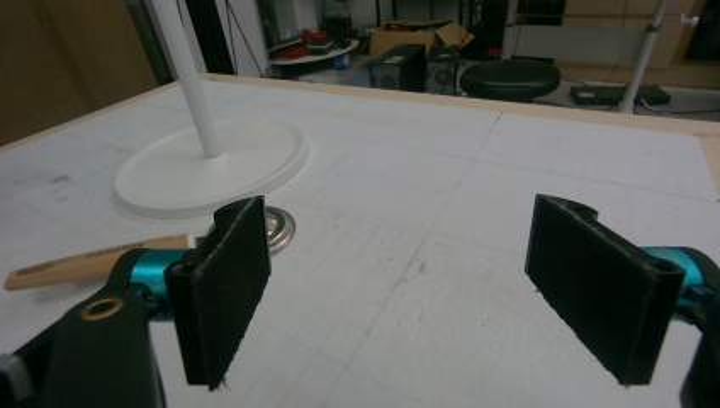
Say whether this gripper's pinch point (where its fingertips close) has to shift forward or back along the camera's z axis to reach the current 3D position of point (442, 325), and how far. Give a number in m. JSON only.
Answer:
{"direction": "forward", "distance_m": 0.111}

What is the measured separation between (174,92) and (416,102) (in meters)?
0.45

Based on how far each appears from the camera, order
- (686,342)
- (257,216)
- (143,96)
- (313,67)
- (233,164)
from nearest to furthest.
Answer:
1. (257,216)
2. (686,342)
3. (233,164)
4. (143,96)
5. (313,67)

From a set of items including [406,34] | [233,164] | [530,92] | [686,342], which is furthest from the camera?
[406,34]

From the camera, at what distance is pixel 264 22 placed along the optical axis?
3014 mm

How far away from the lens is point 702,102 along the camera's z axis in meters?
1.86

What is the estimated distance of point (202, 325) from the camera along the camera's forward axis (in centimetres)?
6.7

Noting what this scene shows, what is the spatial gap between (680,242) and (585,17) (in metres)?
2.17

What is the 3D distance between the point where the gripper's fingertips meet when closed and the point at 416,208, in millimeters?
213

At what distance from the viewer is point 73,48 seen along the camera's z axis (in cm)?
162.1

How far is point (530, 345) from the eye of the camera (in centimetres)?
20.8

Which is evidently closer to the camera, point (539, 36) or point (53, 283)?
point (53, 283)

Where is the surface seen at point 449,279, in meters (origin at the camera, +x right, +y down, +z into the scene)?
(0.061, 0.052, 0.252)

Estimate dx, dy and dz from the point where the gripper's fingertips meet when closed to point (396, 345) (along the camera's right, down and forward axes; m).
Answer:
(0.013, 0.077, 0.103)

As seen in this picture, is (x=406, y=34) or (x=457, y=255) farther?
(x=406, y=34)

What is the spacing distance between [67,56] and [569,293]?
2126 millimetres

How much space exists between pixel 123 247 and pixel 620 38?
2039mm

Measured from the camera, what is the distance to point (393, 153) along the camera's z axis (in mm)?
405

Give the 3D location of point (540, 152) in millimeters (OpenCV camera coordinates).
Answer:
(187, -53, 379)

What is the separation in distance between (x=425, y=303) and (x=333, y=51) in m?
3.16

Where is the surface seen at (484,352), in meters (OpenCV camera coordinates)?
(0.070, 0.084, 0.206)

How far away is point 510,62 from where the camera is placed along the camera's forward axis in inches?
51.63

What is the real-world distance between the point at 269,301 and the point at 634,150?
37.6 cm

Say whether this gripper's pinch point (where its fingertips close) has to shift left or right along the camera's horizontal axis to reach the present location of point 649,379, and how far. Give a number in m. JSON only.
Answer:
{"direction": "right", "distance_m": 0.046}

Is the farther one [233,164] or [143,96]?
[143,96]

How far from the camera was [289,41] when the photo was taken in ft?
10.23

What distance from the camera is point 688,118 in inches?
68.60
